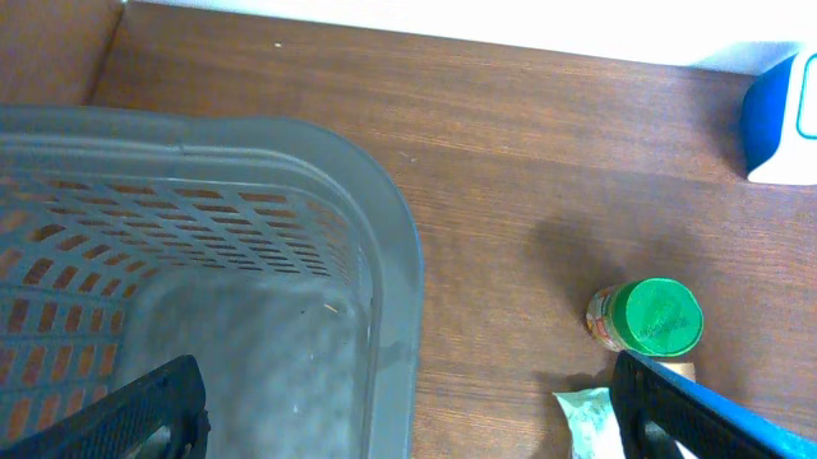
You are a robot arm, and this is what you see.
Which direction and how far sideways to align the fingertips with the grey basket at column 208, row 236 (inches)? 5.8 left
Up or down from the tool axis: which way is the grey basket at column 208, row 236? down
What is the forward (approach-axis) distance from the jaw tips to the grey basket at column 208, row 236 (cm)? 20.0
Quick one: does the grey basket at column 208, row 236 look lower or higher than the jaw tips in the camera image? higher
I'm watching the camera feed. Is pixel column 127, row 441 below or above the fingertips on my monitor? below
